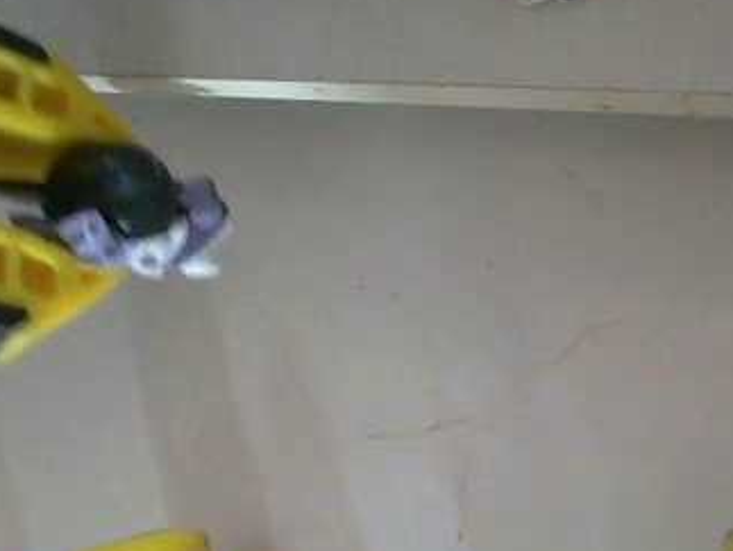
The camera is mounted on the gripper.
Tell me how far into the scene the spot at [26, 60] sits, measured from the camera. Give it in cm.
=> 23.3 centimetres
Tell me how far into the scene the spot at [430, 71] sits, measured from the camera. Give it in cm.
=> 23.8 centimetres
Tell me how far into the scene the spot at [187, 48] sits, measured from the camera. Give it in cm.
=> 28.0 centimetres
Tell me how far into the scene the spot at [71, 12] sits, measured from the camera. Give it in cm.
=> 30.7 centimetres
